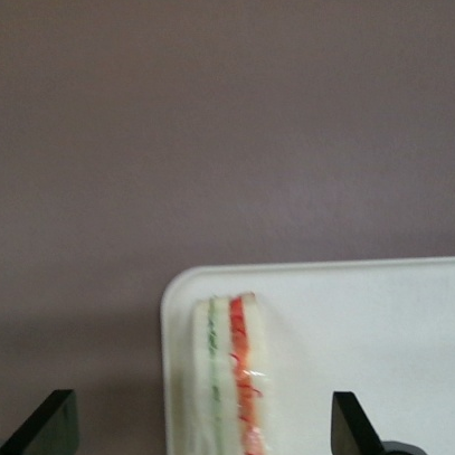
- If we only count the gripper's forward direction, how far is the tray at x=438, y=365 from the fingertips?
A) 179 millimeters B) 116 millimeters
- A)
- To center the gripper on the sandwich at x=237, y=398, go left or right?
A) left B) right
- B)
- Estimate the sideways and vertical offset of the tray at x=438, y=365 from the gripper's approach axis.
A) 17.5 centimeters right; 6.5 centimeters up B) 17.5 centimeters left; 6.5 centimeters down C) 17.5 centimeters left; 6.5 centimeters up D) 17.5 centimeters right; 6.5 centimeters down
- D)
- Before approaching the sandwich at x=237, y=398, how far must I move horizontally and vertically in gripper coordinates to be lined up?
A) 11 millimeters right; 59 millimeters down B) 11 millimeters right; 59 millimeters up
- A)
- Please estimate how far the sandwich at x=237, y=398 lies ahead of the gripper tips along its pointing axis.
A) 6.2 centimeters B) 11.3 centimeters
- B)
